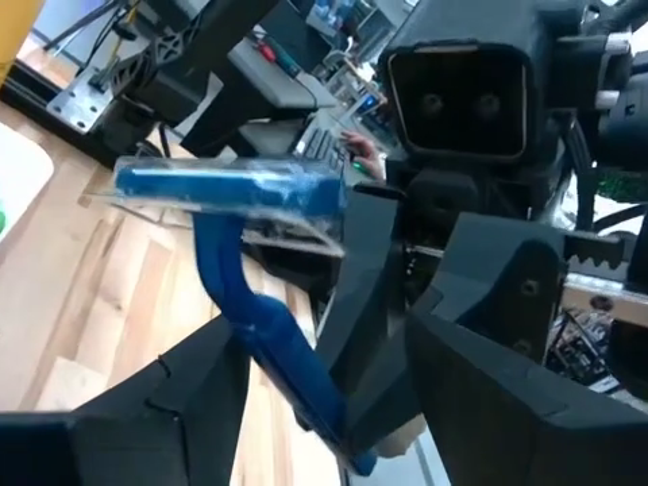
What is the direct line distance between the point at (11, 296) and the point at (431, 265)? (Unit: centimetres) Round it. 33
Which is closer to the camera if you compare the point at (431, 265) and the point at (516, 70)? point at (516, 70)
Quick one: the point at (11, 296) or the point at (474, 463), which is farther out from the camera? point at (11, 296)
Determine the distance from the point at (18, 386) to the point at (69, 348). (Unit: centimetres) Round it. 5
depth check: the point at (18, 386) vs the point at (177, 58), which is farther point at (177, 58)
